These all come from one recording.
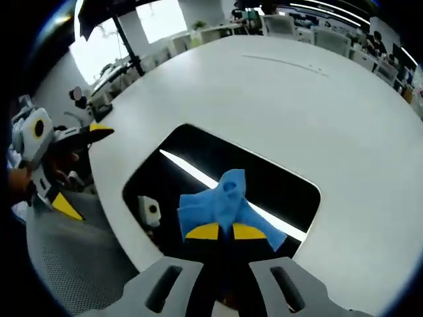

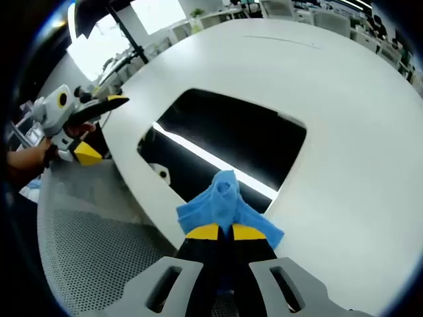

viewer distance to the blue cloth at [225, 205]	4.3in
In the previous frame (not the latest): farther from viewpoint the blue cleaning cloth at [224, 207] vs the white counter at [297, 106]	the white counter
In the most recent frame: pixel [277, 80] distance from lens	8.0in
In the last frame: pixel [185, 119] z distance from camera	8.3in
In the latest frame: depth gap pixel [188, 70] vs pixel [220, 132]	5.1in
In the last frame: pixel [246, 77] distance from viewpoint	9.0in
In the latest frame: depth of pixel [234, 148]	6.5in
